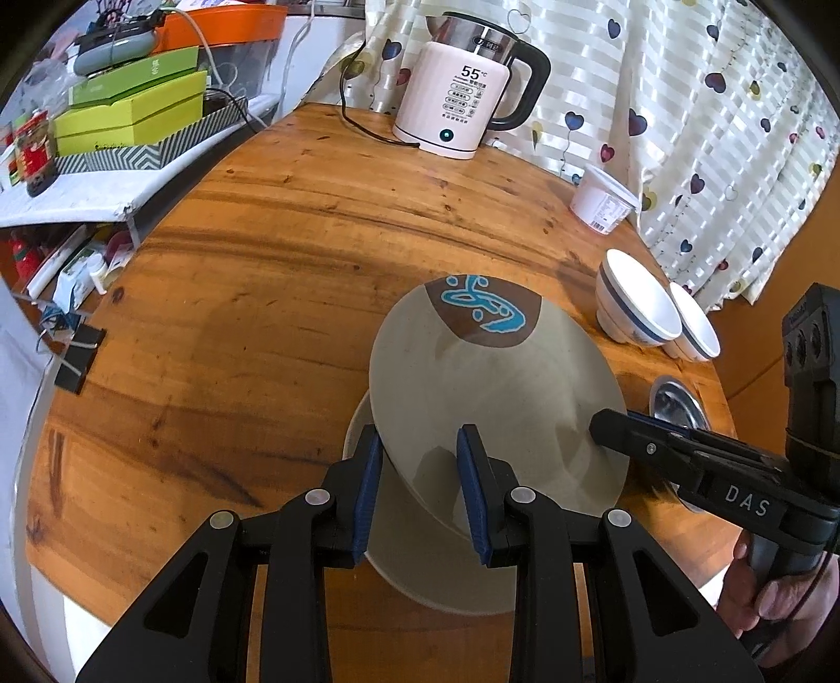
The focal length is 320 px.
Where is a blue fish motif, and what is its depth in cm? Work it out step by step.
Location: (471, 297)
Edge pixels: (462, 288), (521, 328)
Span in pixels = √((521 - 462)² + (328 - 288)²) = 71 px
Physical span ≈ 4.2 cm
Distance = focal length × physical span / span in pixels = 320 × 4.2 / 71 = 18.9 cm
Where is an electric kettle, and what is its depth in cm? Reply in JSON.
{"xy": [439, 93], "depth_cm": 34.9}
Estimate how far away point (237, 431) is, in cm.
14.8
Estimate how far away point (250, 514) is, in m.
0.128
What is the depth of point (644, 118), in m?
0.415
